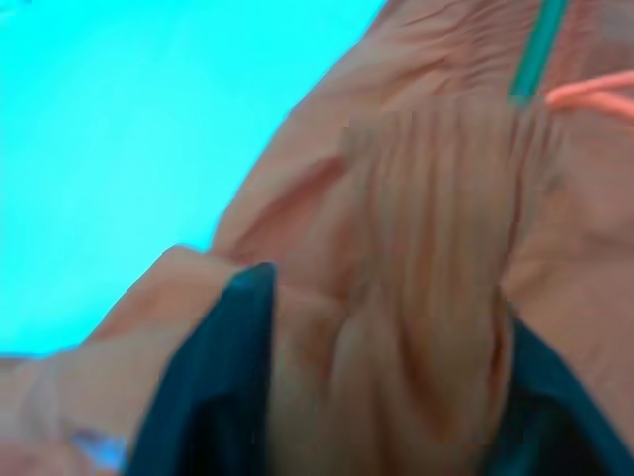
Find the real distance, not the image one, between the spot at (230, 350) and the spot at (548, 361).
2.2 inches
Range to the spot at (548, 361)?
2.6 inches
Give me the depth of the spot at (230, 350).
2.7 inches
